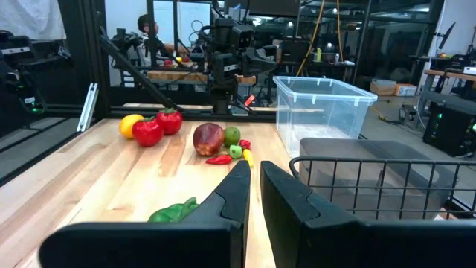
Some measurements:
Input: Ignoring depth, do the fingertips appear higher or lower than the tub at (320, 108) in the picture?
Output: Lower
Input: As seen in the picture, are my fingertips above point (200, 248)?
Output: Yes
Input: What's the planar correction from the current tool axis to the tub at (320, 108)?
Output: Right by 6.2 inches, down by 2.8 inches
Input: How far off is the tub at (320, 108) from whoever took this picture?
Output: Roughly 19.2 inches
